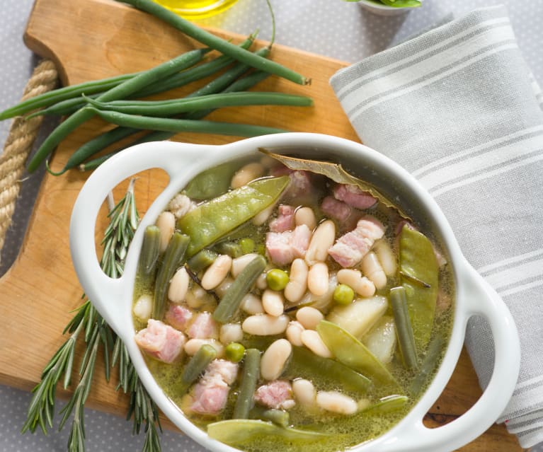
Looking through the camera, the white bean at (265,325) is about 42 cm away.
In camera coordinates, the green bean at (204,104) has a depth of 47 cm.
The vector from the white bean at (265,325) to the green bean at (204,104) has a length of 11 cm.
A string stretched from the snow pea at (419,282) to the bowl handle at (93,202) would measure 14 cm.
